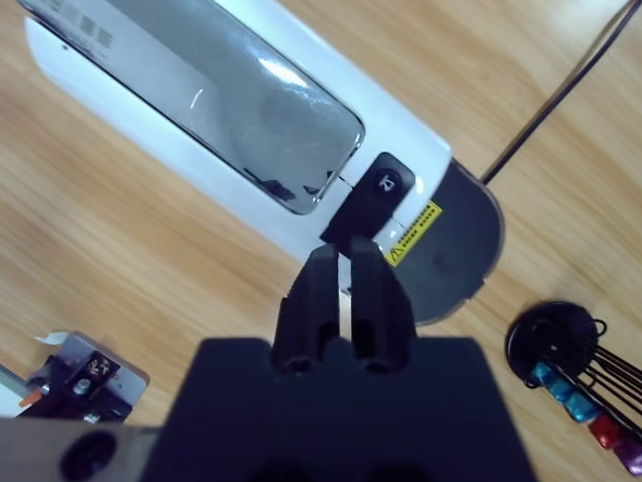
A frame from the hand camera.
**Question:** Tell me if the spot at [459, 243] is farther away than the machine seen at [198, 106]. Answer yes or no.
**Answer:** yes

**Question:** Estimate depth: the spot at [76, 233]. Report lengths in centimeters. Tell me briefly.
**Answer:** 38.0 centimetres or so.

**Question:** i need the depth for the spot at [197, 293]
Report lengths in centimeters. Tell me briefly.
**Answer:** Its depth is about 38.5 centimetres.

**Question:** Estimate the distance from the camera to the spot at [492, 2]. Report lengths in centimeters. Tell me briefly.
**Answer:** About 32.9 centimetres from the camera.

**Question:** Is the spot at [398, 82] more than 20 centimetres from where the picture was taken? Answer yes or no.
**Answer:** yes

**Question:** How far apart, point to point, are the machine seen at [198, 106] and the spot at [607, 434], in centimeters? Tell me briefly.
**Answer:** They're about 38.2 centimetres apart.

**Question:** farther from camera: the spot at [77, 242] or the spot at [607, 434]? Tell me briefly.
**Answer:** I'd go with the spot at [77, 242].

